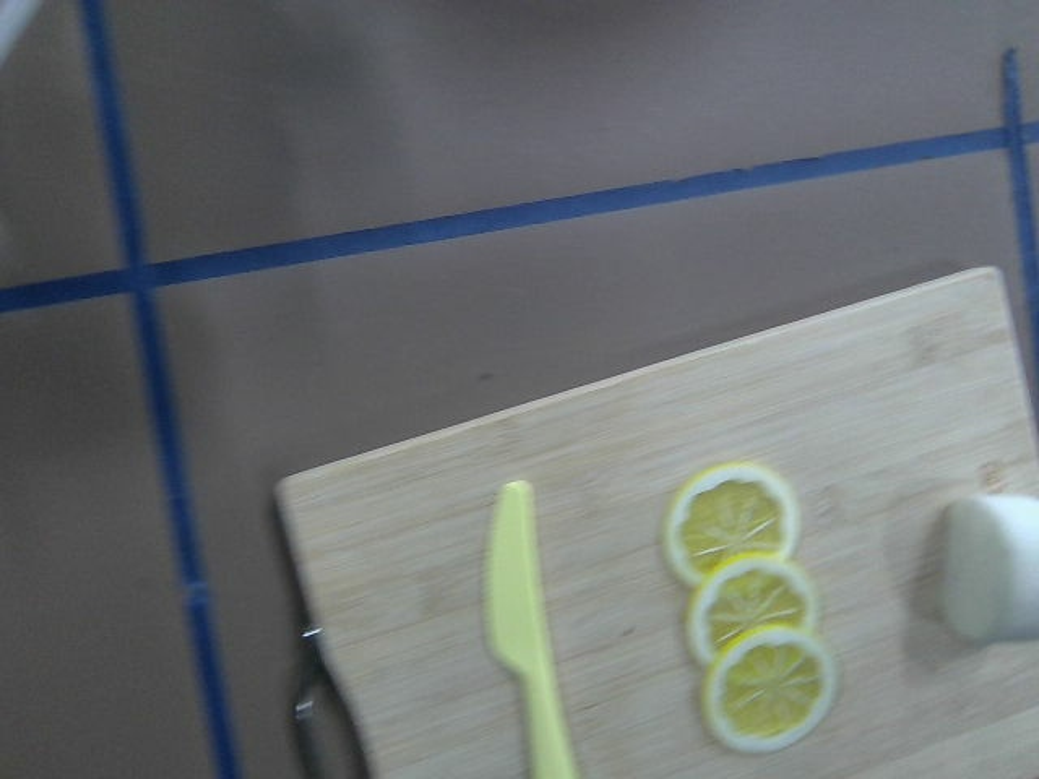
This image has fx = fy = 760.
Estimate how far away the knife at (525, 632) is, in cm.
31.9
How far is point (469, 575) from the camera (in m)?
0.32
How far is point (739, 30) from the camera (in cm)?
34.0
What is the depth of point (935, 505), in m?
0.34
